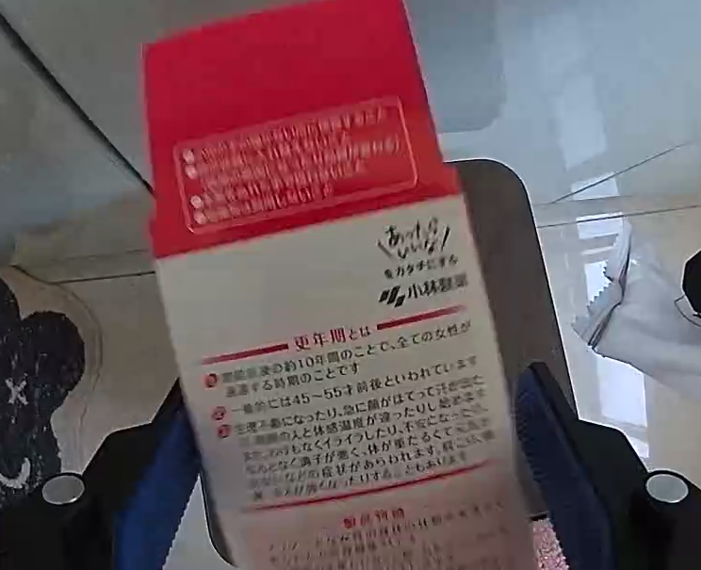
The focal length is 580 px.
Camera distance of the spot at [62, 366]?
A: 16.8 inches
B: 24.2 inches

B

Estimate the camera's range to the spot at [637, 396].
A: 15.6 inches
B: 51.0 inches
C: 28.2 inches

C

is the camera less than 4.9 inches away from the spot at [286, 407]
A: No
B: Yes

B

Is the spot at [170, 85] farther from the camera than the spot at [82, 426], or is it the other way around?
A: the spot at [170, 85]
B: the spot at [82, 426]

B

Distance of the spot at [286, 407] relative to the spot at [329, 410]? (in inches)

0.3 inches

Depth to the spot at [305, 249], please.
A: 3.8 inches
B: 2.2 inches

A

